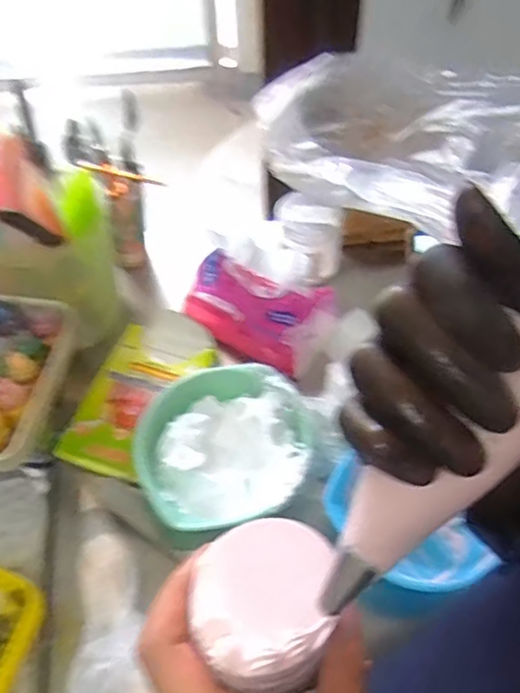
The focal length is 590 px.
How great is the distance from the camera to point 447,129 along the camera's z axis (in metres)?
0.26

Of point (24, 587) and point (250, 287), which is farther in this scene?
point (250, 287)

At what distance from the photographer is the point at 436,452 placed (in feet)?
0.60

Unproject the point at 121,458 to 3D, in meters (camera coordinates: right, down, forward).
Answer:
(-0.156, 0.130, 0.699)

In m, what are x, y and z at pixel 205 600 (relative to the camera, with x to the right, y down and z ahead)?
(-0.020, 0.097, 0.227)

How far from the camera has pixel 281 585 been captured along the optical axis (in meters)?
0.23

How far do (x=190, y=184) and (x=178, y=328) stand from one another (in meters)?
1.48

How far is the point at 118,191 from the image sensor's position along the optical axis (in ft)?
2.48

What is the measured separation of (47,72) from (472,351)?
99.22 inches

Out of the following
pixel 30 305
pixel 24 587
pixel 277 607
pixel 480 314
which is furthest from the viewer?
pixel 30 305

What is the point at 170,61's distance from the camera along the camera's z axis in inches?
88.10

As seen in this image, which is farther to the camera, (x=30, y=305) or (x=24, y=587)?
(x=30, y=305)

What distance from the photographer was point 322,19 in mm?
797

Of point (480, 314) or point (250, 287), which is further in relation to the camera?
point (250, 287)

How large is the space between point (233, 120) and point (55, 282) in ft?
5.20

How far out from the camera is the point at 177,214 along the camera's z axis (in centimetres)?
216.8

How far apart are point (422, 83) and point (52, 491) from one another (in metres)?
0.63

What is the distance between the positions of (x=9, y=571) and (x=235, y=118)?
71.22 inches

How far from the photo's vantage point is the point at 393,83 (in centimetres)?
28.0

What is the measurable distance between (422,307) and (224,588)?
0.13 metres

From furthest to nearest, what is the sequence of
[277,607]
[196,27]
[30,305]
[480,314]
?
[196,27] → [30,305] → [277,607] → [480,314]

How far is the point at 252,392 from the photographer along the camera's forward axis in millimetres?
681

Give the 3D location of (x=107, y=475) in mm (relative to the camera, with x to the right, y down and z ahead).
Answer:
(-169, 148, 692)
